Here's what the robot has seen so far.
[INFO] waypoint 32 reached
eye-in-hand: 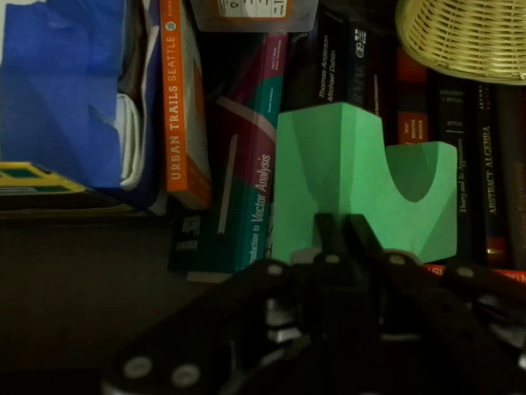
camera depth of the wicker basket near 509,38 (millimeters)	342
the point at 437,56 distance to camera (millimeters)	330
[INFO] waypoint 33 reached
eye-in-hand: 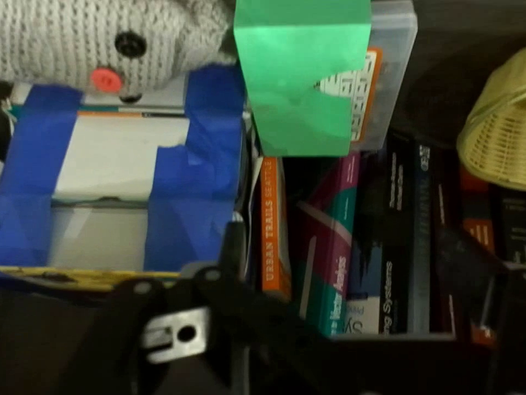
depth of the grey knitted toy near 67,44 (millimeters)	241
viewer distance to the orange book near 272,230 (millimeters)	336
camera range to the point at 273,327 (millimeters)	88
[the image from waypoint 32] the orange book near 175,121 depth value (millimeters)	275
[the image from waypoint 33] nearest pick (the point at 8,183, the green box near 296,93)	green box near 296,93
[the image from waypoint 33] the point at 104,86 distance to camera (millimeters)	262
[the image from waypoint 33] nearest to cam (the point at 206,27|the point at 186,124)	point at 206,27
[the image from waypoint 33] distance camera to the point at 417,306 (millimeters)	357
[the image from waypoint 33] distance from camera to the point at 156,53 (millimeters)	246
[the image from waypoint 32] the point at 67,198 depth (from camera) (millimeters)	237
